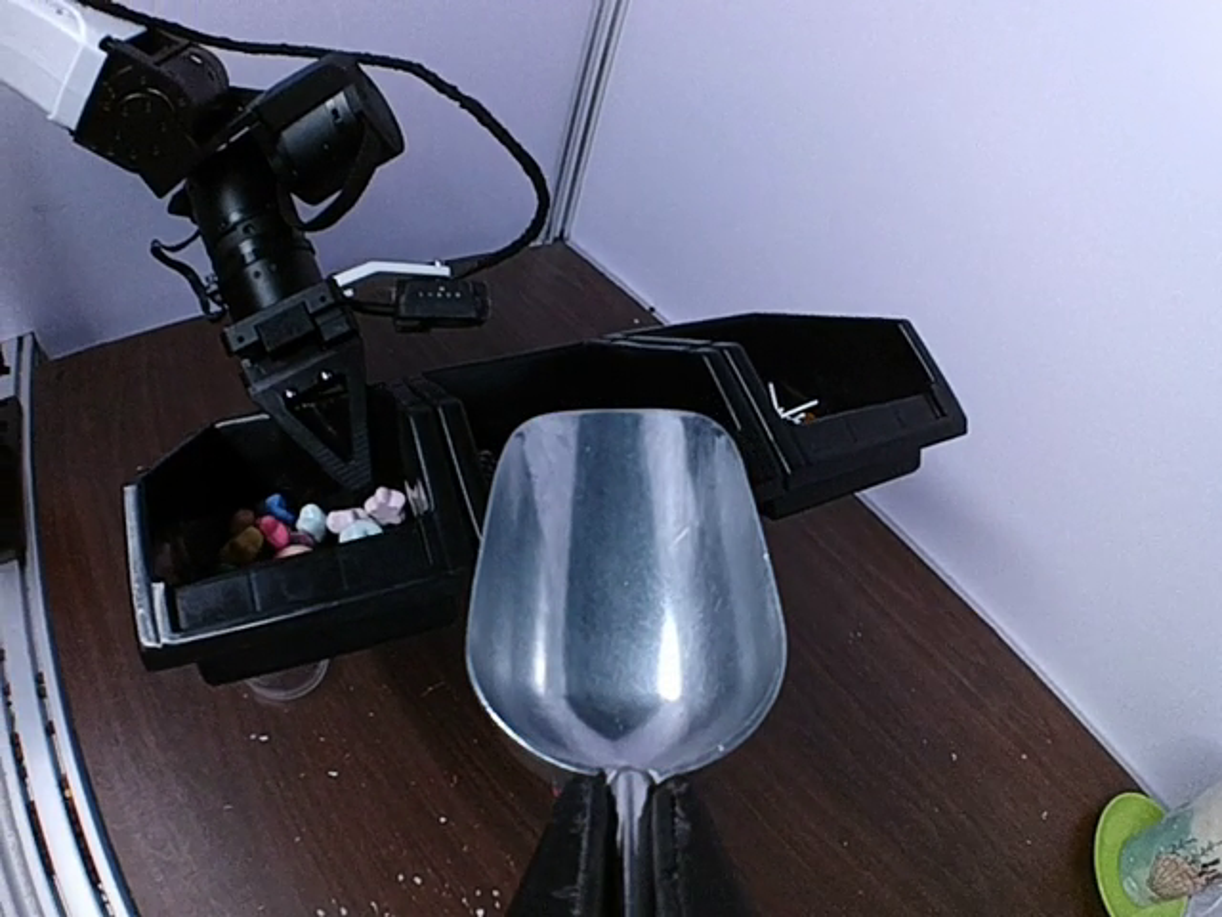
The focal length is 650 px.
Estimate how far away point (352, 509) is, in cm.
33.0
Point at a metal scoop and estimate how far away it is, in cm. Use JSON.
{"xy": [625, 629], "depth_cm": 12.5}
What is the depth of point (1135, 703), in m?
0.458
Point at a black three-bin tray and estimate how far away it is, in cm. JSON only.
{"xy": [816, 434], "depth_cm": 26.7}
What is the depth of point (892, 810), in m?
0.401
